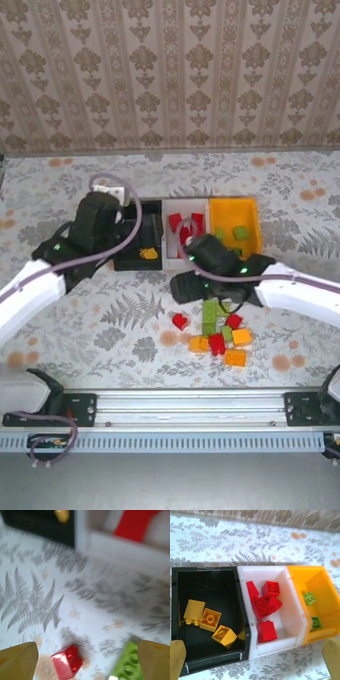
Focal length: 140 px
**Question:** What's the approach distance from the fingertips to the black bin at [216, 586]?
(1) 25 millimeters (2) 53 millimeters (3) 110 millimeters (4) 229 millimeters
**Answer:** 4

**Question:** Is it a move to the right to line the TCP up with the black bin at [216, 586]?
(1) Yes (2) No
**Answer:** 2

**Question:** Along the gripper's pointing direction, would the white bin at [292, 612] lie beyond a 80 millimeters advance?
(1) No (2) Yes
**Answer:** 2

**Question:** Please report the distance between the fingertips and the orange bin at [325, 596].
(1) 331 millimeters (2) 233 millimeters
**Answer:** 1

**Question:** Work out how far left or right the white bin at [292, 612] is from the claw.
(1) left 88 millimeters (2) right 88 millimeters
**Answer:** 2

